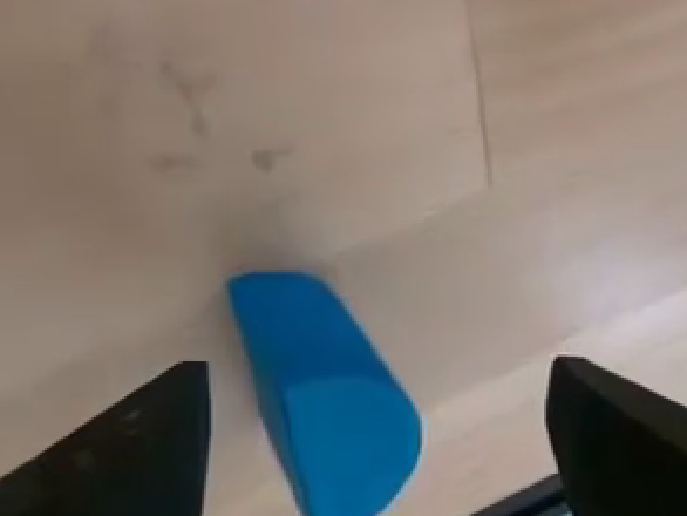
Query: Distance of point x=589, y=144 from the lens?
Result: It's 0.144 m away.
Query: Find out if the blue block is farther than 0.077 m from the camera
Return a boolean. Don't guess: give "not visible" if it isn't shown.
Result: True
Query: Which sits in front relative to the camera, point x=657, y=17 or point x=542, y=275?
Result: Point x=657, y=17 is nearer the lens.
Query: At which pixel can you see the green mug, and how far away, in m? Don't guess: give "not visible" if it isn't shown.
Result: not visible
